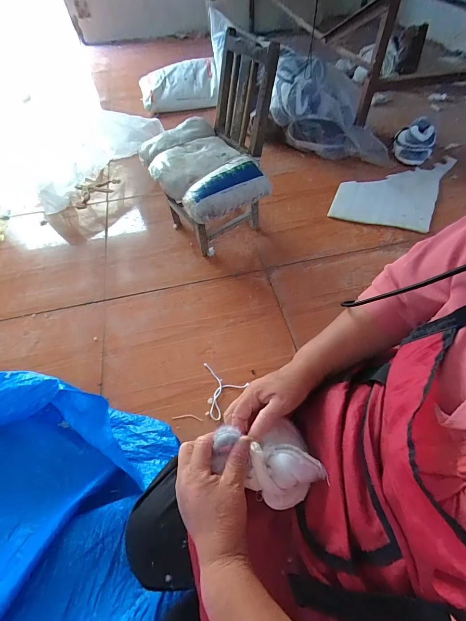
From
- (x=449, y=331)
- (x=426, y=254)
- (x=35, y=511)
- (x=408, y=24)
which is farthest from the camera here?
(x=408, y=24)

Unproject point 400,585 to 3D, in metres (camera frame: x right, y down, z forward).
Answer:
(0.149, 0.244, 0.264)

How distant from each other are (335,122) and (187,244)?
0.919 meters

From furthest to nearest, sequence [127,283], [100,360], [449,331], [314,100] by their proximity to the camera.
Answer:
1. [314,100]
2. [127,283]
3. [100,360]
4. [449,331]

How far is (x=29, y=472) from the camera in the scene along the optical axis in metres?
0.753

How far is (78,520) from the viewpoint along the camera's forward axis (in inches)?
25.93

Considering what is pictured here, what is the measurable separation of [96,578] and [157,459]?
9.78 inches

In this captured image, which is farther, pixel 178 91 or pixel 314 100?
pixel 178 91

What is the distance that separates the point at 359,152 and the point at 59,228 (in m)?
1.483

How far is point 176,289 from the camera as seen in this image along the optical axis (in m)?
1.070

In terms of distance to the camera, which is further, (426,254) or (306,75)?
(306,75)

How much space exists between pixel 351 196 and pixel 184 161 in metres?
0.762

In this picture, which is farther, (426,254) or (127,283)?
(127,283)

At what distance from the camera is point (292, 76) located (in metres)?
1.335

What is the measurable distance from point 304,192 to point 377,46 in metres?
0.571

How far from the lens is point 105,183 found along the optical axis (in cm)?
142.8

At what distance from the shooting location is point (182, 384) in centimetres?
86.9

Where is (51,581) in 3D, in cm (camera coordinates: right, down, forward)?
(-37.7, 56.2, 61.6)

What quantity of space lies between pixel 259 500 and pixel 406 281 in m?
0.325

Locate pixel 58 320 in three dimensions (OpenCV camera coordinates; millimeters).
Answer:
(-593, 34, 1010)

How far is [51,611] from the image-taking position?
0.593m

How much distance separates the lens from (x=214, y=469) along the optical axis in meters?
0.354

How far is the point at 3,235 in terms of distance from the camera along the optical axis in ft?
4.187
